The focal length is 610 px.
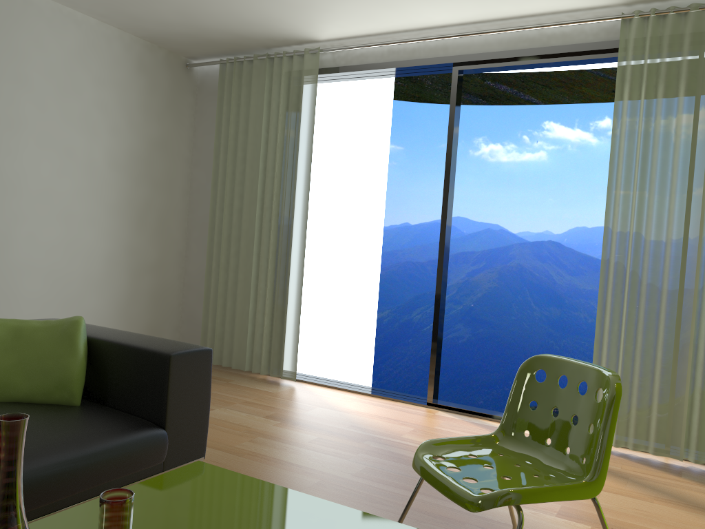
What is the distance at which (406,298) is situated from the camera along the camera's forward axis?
1053cm

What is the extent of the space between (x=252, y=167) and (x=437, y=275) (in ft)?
5.83

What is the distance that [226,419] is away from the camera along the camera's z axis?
144 inches

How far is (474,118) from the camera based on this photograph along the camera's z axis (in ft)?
34.0

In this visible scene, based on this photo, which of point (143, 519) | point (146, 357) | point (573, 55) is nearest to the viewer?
point (143, 519)

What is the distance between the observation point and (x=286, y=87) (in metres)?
4.83

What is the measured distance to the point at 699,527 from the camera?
2.61m

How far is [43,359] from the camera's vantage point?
243 cm

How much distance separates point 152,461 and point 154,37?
12.1 feet

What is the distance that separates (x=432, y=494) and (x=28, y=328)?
1.87 metres

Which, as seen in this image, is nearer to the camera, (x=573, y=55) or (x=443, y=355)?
(x=573, y=55)

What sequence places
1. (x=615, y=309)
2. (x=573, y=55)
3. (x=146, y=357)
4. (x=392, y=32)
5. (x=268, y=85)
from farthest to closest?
(x=268, y=85)
(x=392, y=32)
(x=573, y=55)
(x=615, y=309)
(x=146, y=357)

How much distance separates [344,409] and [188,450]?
5.71 feet

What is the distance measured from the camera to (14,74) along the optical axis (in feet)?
13.2

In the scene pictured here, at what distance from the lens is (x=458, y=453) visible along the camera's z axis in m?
2.05

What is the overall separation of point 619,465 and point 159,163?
408cm

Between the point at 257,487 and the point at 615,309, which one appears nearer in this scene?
the point at 257,487

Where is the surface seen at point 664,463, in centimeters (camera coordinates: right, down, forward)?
(176, 112, 346)

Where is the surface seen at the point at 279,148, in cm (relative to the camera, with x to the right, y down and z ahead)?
(-58, -92, 484)

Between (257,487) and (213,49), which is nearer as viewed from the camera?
(257,487)

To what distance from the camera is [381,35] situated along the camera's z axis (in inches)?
174

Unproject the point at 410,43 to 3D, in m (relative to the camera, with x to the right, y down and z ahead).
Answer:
(0.42, -1.61, 4.44)

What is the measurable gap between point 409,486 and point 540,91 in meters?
8.63
